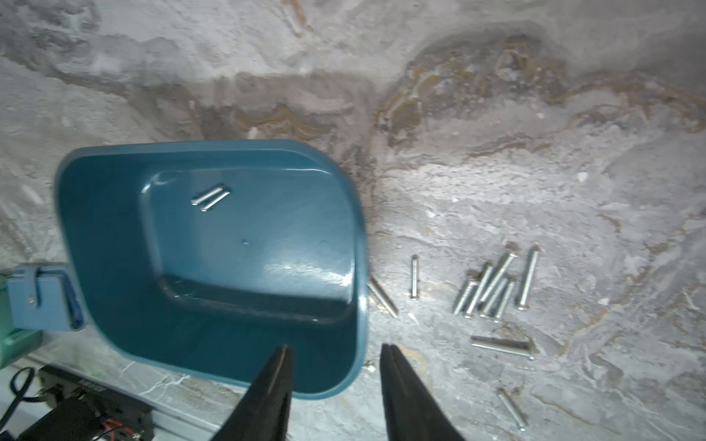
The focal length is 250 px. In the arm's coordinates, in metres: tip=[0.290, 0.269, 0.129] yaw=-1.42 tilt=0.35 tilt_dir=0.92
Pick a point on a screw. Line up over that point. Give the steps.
Screw: pixel (535, 248)
Spot straight below the gripper: (376, 251)
Offset right in the image ≈ 0.114 m
Offset up in the image ≈ 0.012 m
Image right, in the arm's axes = (cos(yaw), sin(yaw)) = (cos(-1.42), sin(-1.42)) = (0.150, -0.989)
Image up, in the arm's axes = (-sin(yaw), cos(yaw)) = (0.989, 0.150)
Move = offset right × image right + offset up × image up = 0.114 × (0.150, -0.989) + 0.012 × (0.989, 0.150) = (0.029, -0.111) m
New position = tip + move = (0.290, 0.269) + (0.029, -0.111) = (0.319, 0.158) m
Distance to move = √(0.029² + (-0.111)²) = 0.115 m
Lined up before moving (within 0.02 m)? 0.115 ≥ 0.02, so no
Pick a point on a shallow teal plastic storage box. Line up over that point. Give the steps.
Shallow teal plastic storage box: pixel (202, 288)
Spot straight below the gripper: (376, 251)
Offset right in the image ≈ -0.178 m
Offset up in the image ≈ -0.053 m
Image right, in the arm's axes = (cos(yaw), sin(yaw)) = (cos(-1.42), sin(-1.42)) = (0.150, -0.989)
Image up, in the arm's axes = (-sin(yaw), cos(yaw)) = (0.989, 0.150)
Move = offset right × image right + offset up × image up = -0.178 × (0.150, -0.989) + (-0.053) × (0.989, 0.150) = (-0.079, 0.168) m
New position = tip + move = (0.290, 0.269) + (-0.079, 0.168) = (0.211, 0.437) m
Distance to move = √((-0.079)² + 0.168²) = 0.186 m
Lined up before moving (within 0.02 m)? 0.186 ≥ 0.02, so no
